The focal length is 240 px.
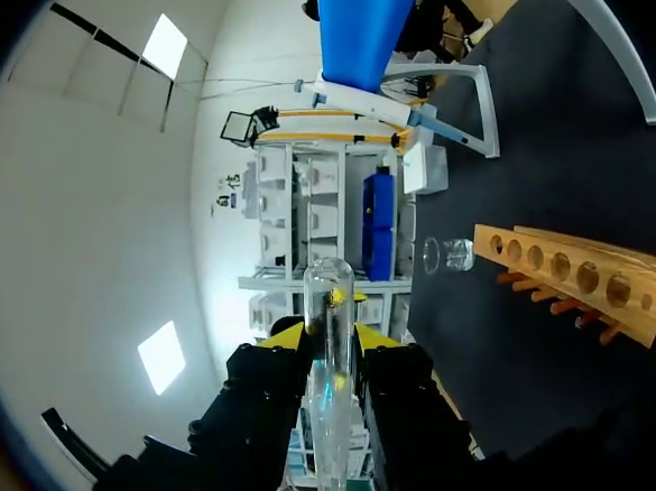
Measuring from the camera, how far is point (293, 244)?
2.06 metres

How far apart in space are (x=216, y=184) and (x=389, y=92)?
2.11 meters

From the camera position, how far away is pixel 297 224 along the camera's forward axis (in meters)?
2.22

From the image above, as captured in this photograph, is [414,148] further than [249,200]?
No

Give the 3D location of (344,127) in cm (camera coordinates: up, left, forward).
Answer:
(117.8, -16.5, 215.0)

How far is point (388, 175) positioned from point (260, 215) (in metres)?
1.07

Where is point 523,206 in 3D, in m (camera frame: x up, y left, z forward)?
(0.050, -0.260, 0.233)

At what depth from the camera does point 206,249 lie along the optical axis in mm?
2436

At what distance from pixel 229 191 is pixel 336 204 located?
1.23 meters

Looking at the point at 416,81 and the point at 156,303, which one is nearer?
the point at 156,303

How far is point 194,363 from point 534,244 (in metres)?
3.17

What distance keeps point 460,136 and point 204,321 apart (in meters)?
3.11

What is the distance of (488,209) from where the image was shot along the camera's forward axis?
1.050ft

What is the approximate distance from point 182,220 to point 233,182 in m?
0.72

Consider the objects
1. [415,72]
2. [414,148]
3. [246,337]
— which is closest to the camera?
[415,72]

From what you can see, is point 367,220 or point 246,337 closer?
point 367,220

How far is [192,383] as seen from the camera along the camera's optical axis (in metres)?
2.17

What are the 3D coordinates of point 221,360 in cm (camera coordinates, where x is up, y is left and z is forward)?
(-155.2, 143.5, 268.7)

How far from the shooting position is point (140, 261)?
5.215ft

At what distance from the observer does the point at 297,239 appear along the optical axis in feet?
7.33

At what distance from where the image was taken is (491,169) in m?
0.30

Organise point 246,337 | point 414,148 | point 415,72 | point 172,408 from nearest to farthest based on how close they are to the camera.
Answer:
point 415,72
point 414,148
point 172,408
point 246,337

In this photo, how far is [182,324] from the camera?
2177mm
